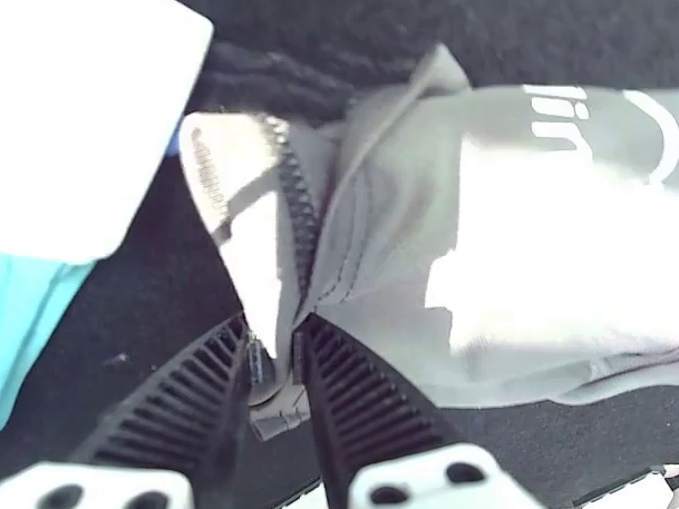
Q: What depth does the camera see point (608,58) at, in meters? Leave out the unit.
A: 0.131
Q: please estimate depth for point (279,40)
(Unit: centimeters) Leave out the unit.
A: 11.9
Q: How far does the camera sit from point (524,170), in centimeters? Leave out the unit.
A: 13.7
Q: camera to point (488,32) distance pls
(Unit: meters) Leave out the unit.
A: 0.123
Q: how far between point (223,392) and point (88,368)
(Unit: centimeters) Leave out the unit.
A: 11.8
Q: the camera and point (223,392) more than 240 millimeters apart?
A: no
